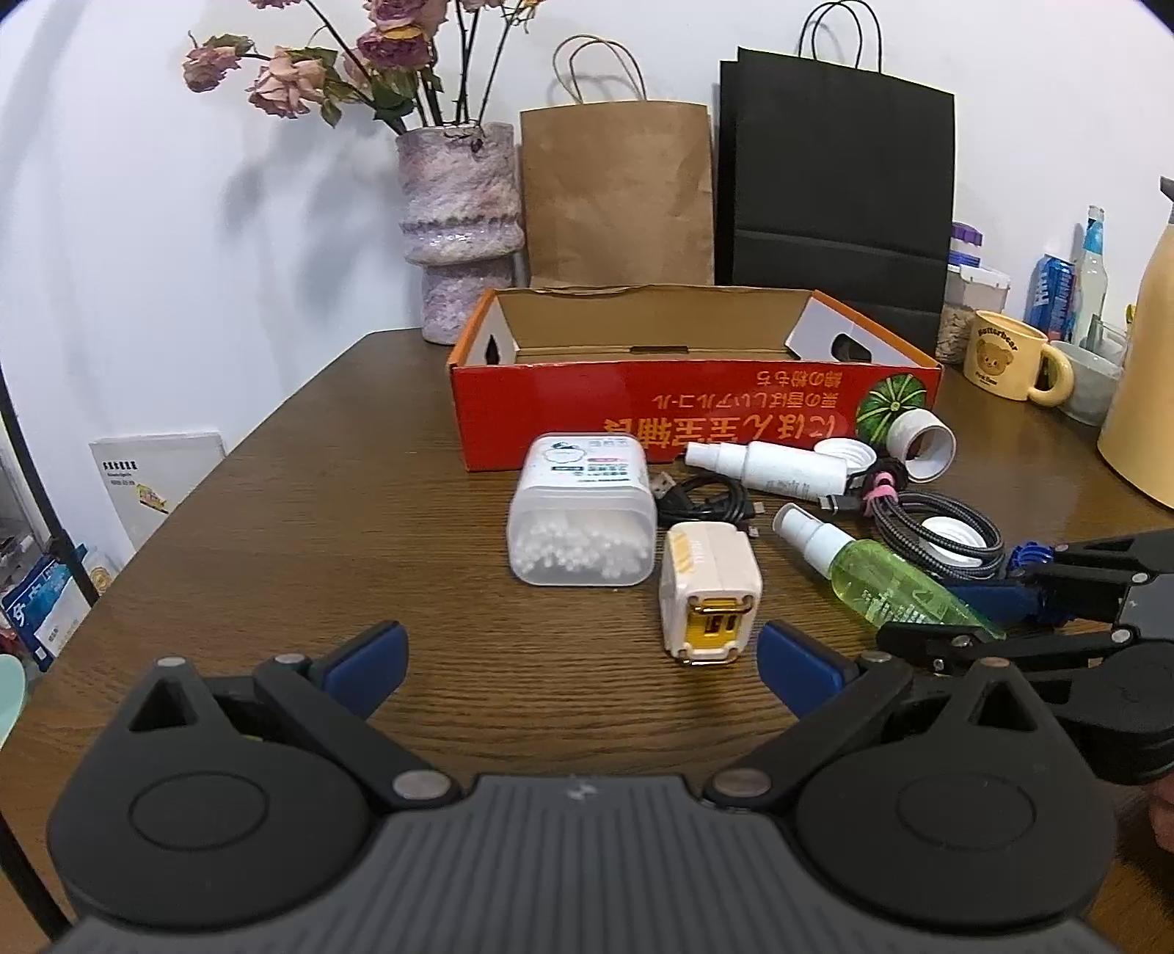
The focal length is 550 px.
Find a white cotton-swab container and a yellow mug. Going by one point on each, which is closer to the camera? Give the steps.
White cotton-swab container: at (580, 525), depth ~ 23.7 cm
Yellow mug: at (1004, 356), depth ~ 44.6 cm
Comparison: 23.7 < 44.6
Closer: white cotton-swab container
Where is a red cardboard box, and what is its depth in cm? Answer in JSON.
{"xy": [670, 365], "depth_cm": 30.6}
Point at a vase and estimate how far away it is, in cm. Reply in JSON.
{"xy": [462, 220], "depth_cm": 48.6}
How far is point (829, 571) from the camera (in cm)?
23.2
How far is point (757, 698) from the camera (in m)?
0.20
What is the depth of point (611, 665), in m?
0.21
